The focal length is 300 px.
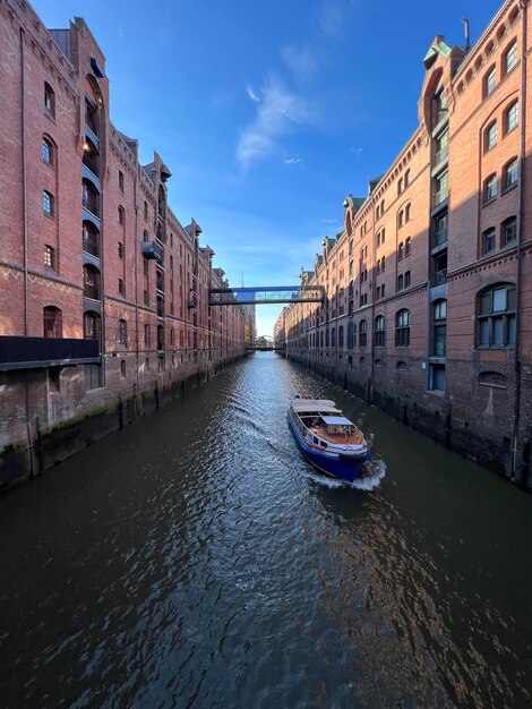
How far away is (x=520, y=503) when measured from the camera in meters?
9.09

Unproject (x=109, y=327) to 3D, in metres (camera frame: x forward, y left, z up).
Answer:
(17.70, 9.32, 1.58)

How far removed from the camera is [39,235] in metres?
12.1

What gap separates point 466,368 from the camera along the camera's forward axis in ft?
44.0

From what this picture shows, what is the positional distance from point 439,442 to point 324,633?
39.0 ft

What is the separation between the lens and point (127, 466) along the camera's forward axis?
12383mm

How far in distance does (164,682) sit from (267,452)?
31.0 feet

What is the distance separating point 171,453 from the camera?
13.8 m

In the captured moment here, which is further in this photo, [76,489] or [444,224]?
[444,224]

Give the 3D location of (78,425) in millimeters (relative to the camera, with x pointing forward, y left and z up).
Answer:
(13734, 8640, -3263)

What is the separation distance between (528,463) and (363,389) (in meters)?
17.1

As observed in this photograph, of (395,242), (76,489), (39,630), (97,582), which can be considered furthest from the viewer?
(395,242)

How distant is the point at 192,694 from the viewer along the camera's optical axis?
441cm

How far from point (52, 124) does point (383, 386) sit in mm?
24219

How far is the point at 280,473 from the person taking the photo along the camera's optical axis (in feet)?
38.5

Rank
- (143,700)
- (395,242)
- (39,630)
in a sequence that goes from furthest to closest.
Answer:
(395,242) → (39,630) → (143,700)

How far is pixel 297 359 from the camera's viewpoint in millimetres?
75188

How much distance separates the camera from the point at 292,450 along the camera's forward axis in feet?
46.0

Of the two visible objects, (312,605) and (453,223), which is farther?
(453,223)

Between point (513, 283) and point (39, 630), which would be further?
point (513, 283)

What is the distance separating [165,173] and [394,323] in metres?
24.5

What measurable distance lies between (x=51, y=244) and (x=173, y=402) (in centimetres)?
1618

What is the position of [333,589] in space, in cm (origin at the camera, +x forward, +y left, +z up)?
(631, -143, -498)
